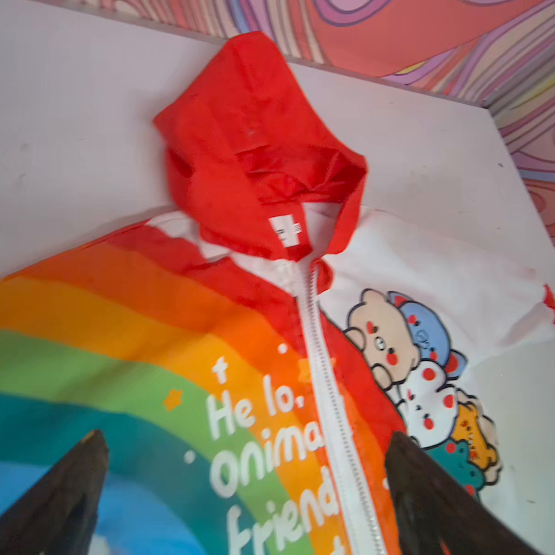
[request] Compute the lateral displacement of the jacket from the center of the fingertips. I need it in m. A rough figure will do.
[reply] It comes to 0.03 m right.
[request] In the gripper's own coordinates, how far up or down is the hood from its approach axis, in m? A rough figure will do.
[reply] Should be 0.04 m up.
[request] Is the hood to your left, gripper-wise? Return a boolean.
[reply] False
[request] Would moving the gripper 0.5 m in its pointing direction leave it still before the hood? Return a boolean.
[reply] False
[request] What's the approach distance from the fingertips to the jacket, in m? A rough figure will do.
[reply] The jacket is 0.17 m ahead.
